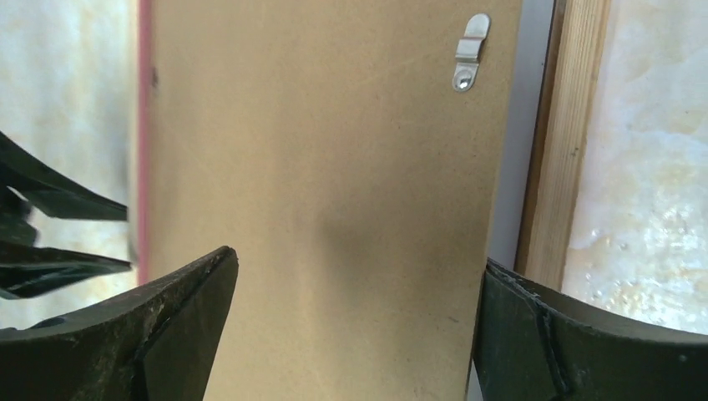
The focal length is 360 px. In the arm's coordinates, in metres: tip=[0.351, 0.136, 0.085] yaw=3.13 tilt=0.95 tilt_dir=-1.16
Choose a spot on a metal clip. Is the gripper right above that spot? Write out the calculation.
Metal clip: at (477, 25)
Where the gripper would land: (356, 249)
Offset right in the picture ≈ 0.053 m
Offset up in the picture ≈ 0.081 m
Picture right, in the arm's axes = (cos(yaw), sin(yaw)) = (cos(3.13), sin(3.13)) = (-1.000, 0.012)
Picture up, in the arm's axes = (-sin(yaw), cos(yaw)) = (-0.012, -1.000)
Move = offset right × picture right + offset up × picture up = 0.053 × (-1.000, 0.012) + 0.081 × (-0.012, -1.000) = (-0.054, -0.080) m
Target = tip + move = (0.351, 0.136) + (-0.054, -0.080) = (0.297, 0.056) m
Length of the move = √((-0.054)² + (-0.080)²) = 0.097 m
Lined up (within 0.02 m)? 0.097 ≥ 0.02, so no
